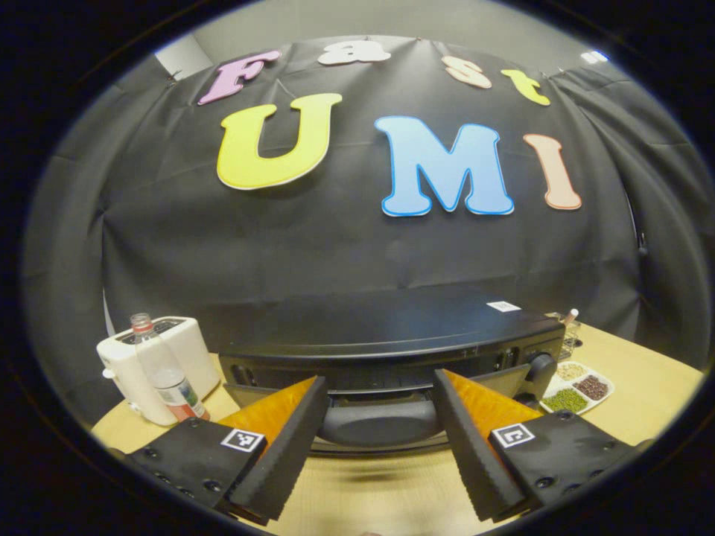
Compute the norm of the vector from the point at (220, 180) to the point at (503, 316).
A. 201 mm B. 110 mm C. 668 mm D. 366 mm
C. 668 mm
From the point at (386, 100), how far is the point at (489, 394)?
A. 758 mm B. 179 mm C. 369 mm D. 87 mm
A. 758 mm
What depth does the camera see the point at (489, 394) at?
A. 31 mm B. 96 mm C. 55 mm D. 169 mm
B. 96 mm
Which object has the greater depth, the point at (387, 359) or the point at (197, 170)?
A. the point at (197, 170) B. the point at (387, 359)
A. the point at (197, 170)
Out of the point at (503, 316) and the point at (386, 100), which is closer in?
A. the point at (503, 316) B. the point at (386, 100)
A. the point at (503, 316)
